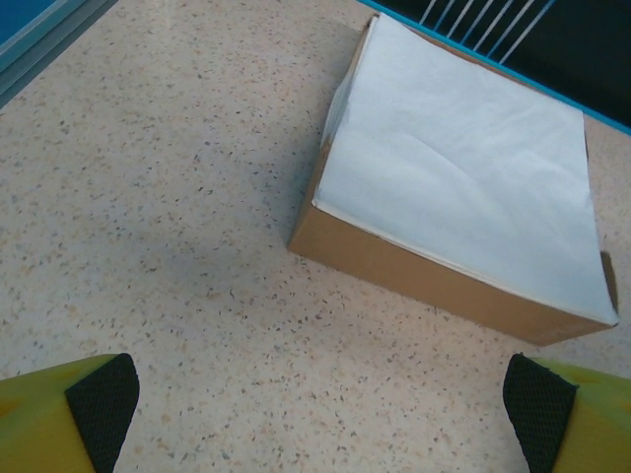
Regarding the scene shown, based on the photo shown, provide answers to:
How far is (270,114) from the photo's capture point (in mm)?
308

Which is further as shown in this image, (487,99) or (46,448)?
(487,99)

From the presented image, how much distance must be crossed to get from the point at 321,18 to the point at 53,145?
0.279 meters

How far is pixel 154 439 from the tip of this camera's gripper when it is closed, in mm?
143

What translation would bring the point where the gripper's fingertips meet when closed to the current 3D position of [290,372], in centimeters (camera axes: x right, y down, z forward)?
(-1.6, 4.5, 13.0)

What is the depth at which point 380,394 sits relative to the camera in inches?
9.14

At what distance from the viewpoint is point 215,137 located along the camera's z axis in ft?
0.927

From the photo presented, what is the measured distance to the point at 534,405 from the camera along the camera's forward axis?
0.266 ft

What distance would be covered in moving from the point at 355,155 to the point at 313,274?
0.082 metres

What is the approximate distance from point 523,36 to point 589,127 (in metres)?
0.130

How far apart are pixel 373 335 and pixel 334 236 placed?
72mm

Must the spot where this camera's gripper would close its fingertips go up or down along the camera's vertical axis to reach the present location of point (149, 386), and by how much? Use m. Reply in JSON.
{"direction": "down", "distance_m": 0.045}

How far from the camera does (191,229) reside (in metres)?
0.245

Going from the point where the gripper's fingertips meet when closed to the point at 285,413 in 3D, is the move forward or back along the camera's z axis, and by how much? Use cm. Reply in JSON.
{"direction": "forward", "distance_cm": 11.9}

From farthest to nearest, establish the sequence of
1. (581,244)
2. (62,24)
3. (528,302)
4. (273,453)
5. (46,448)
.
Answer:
(62,24) > (581,244) > (528,302) > (273,453) > (46,448)

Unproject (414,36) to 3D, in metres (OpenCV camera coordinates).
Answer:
(0.080, -0.161, 0.308)

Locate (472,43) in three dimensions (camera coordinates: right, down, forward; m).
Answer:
(0.190, -0.232, 0.459)

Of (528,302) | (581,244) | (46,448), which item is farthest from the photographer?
(581,244)

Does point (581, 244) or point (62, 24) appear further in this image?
point (62, 24)

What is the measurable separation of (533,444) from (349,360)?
16.0cm

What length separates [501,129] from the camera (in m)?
0.289

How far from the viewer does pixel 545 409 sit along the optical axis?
77 millimetres

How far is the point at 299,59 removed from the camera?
1.144 feet

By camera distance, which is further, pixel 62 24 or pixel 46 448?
pixel 62 24

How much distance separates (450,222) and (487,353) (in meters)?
0.106

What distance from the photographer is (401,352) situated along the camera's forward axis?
0.249m

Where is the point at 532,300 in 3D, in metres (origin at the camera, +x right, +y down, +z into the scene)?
(0.128, 0.038, 0.224)
